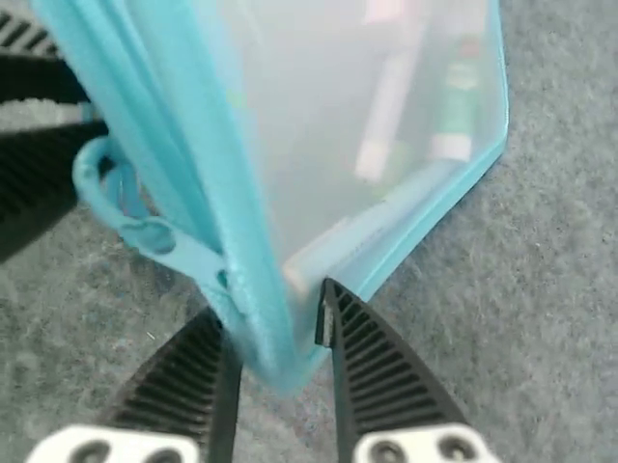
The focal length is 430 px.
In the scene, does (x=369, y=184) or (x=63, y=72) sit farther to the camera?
(x=369, y=184)

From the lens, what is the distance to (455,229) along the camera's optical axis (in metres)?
0.228

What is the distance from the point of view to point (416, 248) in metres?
0.218

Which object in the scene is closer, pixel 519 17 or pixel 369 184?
pixel 369 184

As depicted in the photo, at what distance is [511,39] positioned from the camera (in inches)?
10.26

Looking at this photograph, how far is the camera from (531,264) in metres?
0.233

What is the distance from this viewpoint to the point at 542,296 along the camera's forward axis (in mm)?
231

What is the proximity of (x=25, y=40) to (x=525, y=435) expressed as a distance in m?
0.259

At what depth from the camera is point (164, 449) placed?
7.3cm

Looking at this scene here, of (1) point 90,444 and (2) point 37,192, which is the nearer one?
(1) point 90,444

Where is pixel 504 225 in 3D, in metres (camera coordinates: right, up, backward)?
(0.100, 0.004, -0.235)

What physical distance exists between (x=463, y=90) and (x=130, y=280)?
0.624ft

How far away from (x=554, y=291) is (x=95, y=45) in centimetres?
23.6

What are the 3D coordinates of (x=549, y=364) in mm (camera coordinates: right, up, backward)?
(119, -68, -225)

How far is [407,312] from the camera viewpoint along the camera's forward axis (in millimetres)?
213

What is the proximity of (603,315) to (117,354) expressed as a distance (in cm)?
24.5

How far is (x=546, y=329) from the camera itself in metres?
0.228

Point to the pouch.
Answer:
(289,126)
